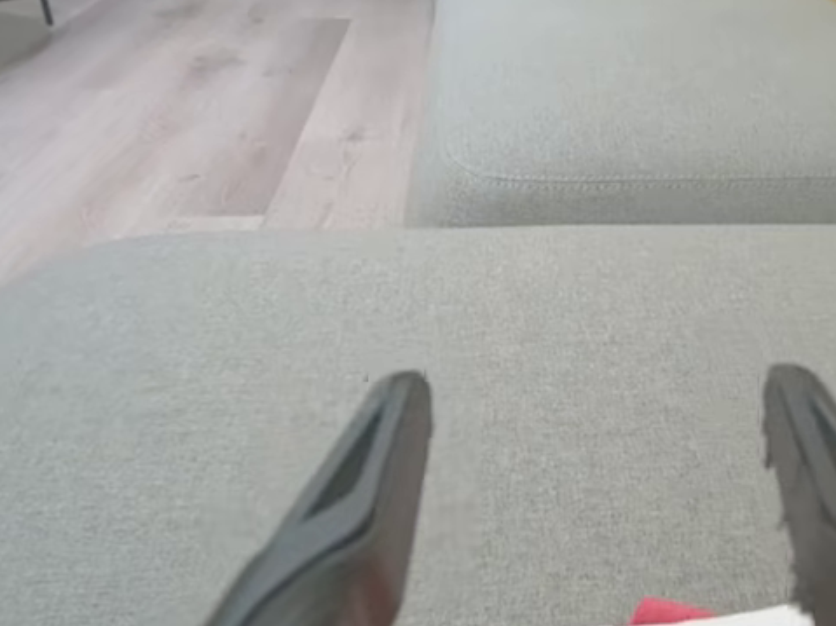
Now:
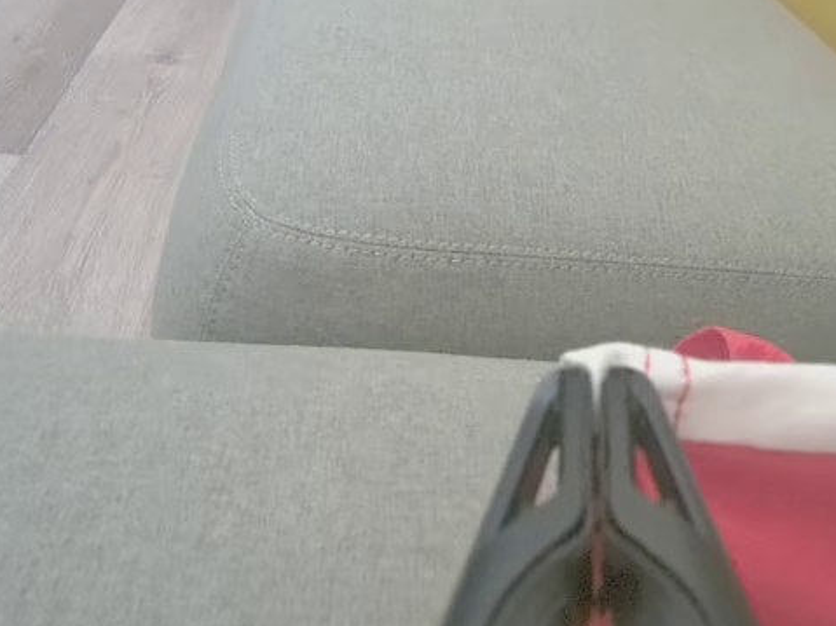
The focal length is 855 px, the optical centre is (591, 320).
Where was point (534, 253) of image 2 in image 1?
[654, 178]
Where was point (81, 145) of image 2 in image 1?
[303, 204]
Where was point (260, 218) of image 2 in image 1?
[473, 175]
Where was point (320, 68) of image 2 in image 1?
[496, 87]
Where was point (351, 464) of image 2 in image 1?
[557, 248]
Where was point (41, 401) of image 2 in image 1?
[389, 236]
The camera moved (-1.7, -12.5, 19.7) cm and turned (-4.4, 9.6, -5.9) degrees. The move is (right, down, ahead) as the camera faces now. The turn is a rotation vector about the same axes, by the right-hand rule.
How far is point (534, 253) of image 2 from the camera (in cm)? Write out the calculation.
Same point in image 1: (654, 178)
Lens distortion: small
Without the rotation = (654, 178) rotated by (4.4, -9.6, 5.9) degrees = (528, 109)
Shift in y = 109 - 253 = -144 px
Pixels from centre = 109 - 320 = -211 px
Depth = (focal length * move down - pixels from centre * move ahead) / shift = (855 * (-12.5) - (-211) * 19.7) / (-144) = (-10687.5 - (-4156.7)) / (-144) = -6530.8 / (-144) = 45.4 cm
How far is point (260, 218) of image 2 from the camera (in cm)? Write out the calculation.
Same point in image 1: (473, 175)
Lens distortion: small
Without the rotation = (473, 175) rotated by (4.4, -9.6, 5.9) degrees = (339, 80)
Shift in y = 80 - 218 = -138 px
Pixels from centre = 80 - 320 = -240 px
Depth = (focal length * move down - pixels from centre * move ahead) / shift = (855 * (-12.5) - (-240) * 19.7) / (-138) = (-10687.5 - (-4728)) / (-138) = -5959.5 / (-138) = 43.2 cm
